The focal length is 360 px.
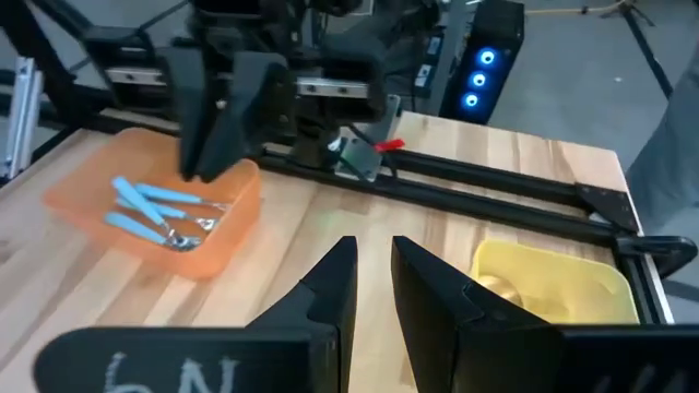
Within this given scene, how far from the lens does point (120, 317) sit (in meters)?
0.335

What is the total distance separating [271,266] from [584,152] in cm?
46.9

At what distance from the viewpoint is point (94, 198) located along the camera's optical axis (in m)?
0.386

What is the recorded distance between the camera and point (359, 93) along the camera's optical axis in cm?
22.4

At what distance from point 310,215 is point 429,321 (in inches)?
13.87

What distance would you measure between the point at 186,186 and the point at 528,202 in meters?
0.425

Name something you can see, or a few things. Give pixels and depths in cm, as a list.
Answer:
- orange tray (236, 236): 37.7 cm
- yellow tray (568, 285): 33.4 cm

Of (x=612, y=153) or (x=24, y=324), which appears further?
(x=612, y=153)

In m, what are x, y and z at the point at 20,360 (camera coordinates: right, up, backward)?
(-0.284, -0.146, -0.306)

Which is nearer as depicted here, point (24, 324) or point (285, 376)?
point (285, 376)

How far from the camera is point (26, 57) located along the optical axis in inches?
17.08

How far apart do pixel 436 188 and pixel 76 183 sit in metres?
0.396

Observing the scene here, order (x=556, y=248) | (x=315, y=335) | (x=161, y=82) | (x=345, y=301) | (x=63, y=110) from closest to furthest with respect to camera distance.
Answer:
(x=315, y=335), (x=345, y=301), (x=161, y=82), (x=556, y=248), (x=63, y=110)

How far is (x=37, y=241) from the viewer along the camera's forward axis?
15.28 inches

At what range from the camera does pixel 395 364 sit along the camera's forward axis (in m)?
0.312

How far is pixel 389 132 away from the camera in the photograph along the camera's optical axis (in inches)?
19.83

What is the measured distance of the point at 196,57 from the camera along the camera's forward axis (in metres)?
0.203

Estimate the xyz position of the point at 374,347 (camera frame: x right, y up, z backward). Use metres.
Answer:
(0.024, -0.141, -0.321)
